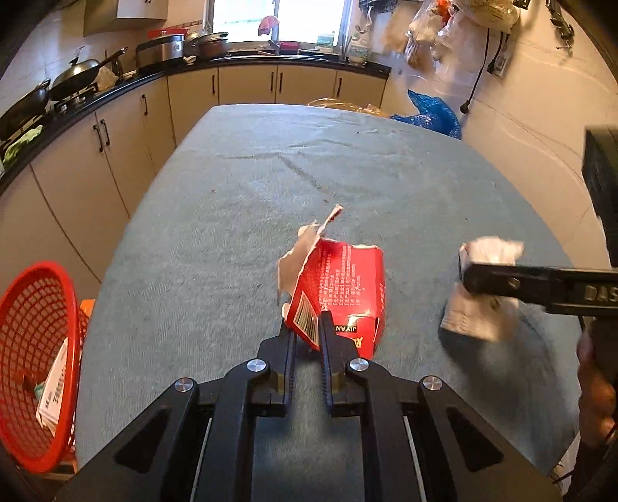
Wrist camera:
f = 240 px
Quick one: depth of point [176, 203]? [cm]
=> 19.9 cm or so.
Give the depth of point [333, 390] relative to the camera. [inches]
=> 2.6 in, roughly.
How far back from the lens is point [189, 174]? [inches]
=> Somewhere near 9.1 in.
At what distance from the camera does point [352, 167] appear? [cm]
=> The depth is 28.3 cm.
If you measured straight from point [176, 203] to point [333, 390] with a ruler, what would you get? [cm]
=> Close to 21.0 cm.
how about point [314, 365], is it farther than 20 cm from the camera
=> No.
